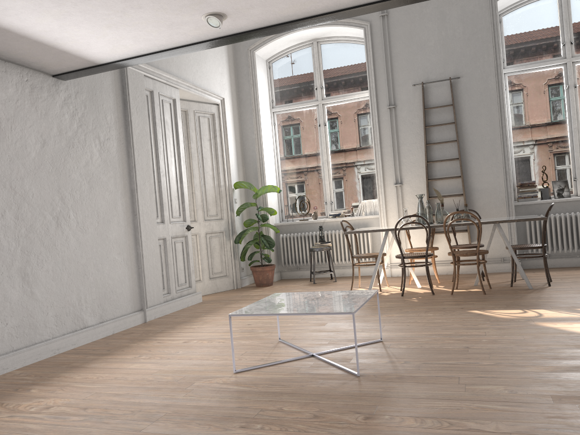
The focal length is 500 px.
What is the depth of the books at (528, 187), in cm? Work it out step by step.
Edge pixels: (517, 187), (536, 186)
Physical span: about 27.3 cm
Span in the image = sqrt((536 - 517)^2 + (187 - 186)^2) = 19 px
Depth = focal length * physical span / span in the image = 500 * 27.3 / 19 = 718.4 cm
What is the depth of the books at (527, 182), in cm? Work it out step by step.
Edge pixels: (519, 182), (536, 182)
Physical span: about 24.0 cm
Span in the image = 536 - 519 = 17 px
Depth = focal length * physical span / span in the image = 500 * 24.0 / 17 = 705.9 cm
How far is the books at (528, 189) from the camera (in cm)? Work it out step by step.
Edge pixels: (517, 189), (537, 189)
Physical span: about 27.5 cm
Span in the image = 537 - 517 = 20 px
Depth = focal length * physical span / span in the image = 500 * 27.5 / 20 = 687.5 cm
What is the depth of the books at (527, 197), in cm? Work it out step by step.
Edge pixels: (517, 198), (538, 198)
Physical span: about 29.2 cm
Span in the image = 538 - 517 = 21 px
Depth = focal length * physical span / span in the image = 500 * 29.2 / 21 = 695.2 cm
